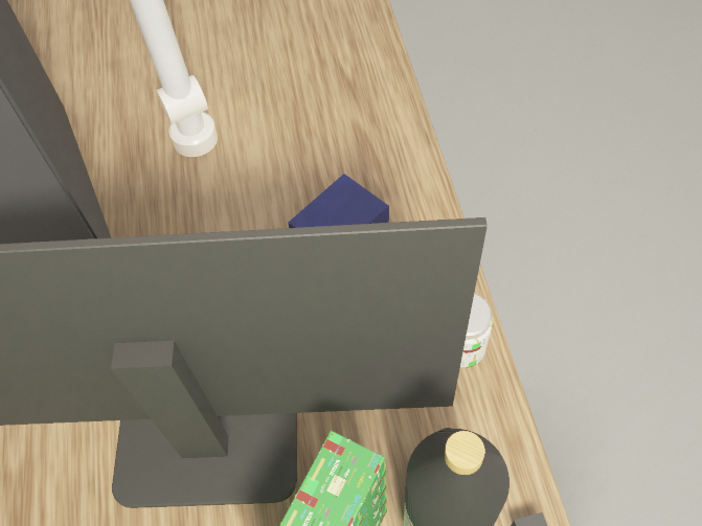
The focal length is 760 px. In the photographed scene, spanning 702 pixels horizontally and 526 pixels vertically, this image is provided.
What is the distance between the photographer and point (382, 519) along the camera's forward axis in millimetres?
858

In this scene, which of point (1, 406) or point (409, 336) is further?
point (1, 406)

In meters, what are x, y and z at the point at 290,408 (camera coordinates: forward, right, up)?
(0.845, -0.068, -0.162)

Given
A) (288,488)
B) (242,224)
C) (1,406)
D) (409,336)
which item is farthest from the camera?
(242,224)

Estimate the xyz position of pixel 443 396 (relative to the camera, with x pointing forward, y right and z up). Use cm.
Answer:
(82.8, 10.0, -14.6)

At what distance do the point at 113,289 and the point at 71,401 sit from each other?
26.3 cm

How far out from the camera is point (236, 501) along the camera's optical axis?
34.44 inches

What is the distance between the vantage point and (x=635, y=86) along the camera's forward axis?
7.381 ft

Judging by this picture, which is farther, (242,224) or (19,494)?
(242,224)

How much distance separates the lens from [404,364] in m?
0.750

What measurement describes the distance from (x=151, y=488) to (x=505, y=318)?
1.175 meters

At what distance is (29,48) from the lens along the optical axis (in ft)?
3.506

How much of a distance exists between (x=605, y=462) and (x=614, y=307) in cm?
39.2

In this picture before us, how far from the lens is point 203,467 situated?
2.941ft

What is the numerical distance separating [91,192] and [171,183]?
11.8 centimetres

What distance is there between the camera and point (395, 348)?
28.27 inches

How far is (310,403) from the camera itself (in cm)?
83.3
